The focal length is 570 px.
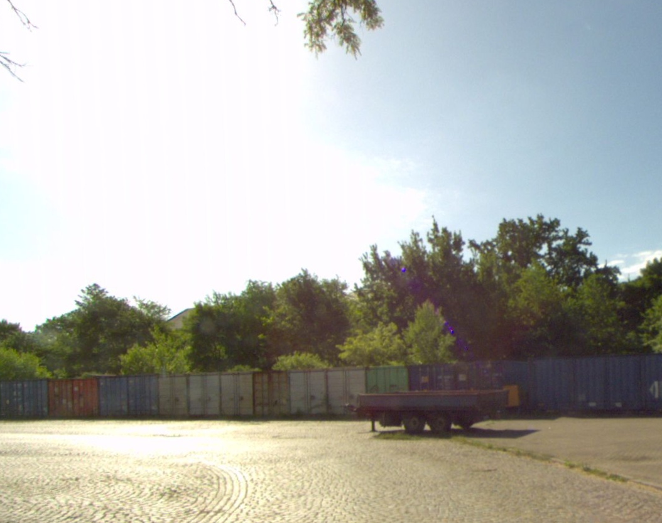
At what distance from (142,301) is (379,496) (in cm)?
7552

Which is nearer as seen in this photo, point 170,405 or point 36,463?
point 36,463

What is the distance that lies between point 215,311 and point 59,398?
24.0m

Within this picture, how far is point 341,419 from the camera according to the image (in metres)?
28.3

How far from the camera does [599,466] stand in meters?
10.2

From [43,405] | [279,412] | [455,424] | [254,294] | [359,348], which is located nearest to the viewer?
[455,424]

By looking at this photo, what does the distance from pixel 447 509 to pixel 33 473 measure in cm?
1028

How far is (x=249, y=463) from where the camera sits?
13560 millimetres

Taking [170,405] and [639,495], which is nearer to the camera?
[639,495]

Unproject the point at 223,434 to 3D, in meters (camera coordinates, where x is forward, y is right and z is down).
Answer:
(24.08, -4.13, 6.86)

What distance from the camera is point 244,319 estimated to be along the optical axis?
215 ft

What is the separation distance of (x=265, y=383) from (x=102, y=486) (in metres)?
22.0

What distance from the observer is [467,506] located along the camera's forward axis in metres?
6.99

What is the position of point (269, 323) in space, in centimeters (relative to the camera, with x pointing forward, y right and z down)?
(5686, -523, 582)

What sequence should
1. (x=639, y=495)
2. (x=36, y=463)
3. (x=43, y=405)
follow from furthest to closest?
(x=43, y=405) > (x=36, y=463) > (x=639, y=495)

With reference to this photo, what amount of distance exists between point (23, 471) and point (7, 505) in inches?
200

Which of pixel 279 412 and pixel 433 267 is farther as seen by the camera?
pixel 433 267

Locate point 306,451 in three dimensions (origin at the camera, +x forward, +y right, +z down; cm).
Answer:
(1519, -66, 492)

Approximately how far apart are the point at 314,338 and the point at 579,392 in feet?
109

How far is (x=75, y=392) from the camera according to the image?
4222cm

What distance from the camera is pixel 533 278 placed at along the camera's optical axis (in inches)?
1863

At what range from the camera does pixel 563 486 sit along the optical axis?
27.4 ft

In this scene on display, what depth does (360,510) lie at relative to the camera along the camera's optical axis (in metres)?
7.39
